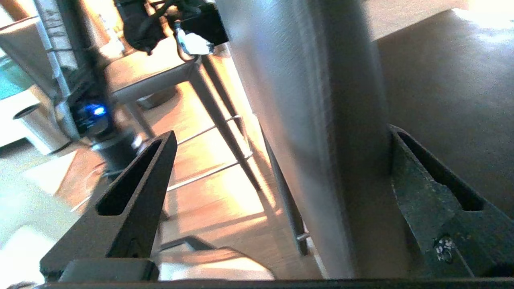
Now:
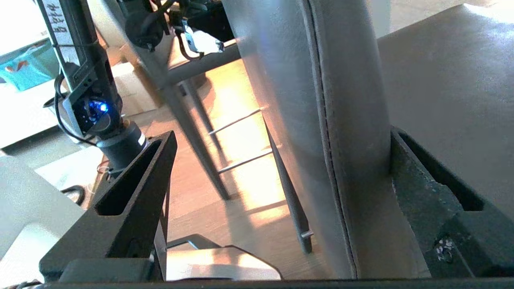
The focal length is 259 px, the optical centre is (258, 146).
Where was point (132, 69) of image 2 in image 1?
hidden
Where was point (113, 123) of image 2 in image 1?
on the gripper
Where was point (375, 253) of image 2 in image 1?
on the gripper
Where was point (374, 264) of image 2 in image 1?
on the gripper
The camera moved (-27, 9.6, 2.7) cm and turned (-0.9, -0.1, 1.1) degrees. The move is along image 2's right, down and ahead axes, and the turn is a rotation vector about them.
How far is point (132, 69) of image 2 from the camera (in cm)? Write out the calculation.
Same point in image 1: hidden, so can't triangulate
Depth by eye ≈ 171.9 cm
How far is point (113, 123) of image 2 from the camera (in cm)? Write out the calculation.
Same point in image 1: it moves with the camera, so can't triangulate
Depth by eye ≈ 48.5 cm
